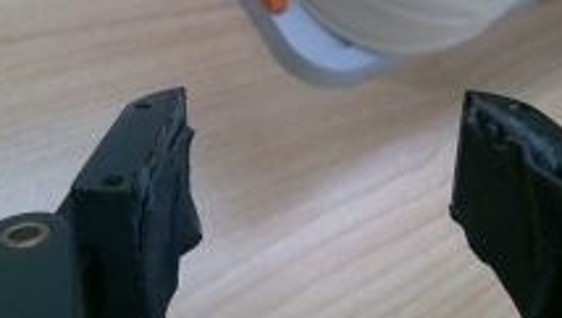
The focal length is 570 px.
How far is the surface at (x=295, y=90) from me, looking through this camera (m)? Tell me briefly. Roughly 0.208 meters.
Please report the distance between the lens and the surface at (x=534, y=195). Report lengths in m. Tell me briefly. About 0.081 meters from the camera.
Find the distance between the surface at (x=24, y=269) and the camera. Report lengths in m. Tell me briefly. That's 0.064 meters.
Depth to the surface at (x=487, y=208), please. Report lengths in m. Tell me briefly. Approximately 0.095 meters.
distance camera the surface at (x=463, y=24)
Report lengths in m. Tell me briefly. About 0.194 meters from the camera.
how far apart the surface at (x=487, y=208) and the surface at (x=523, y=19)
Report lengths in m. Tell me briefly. Looks like 0.204 meters.
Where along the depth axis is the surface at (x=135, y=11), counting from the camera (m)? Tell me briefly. 0.199 meters.
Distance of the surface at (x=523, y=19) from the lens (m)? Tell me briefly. 0.267 meters from the camera.
